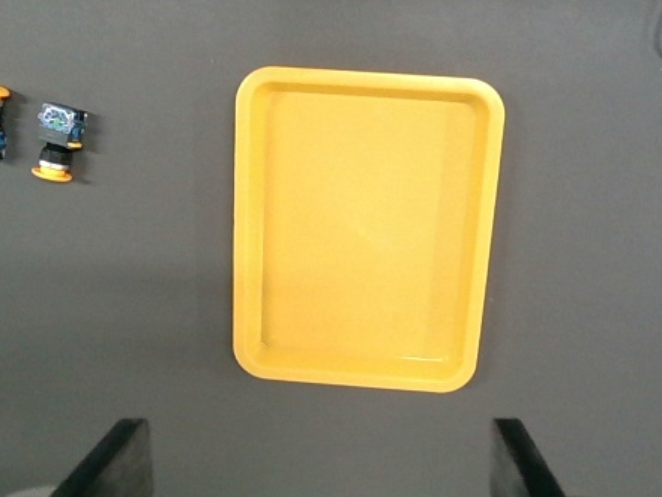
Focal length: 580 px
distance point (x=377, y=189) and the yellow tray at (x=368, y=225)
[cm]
Looks like 4.0 cm.

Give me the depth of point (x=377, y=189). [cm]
That's 61.6 cm.

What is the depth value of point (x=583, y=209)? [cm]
Estimated at 60.2 cm.

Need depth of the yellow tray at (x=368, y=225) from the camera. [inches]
Somewhere near 24.6 in.

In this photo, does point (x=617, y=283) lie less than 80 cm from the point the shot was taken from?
yes

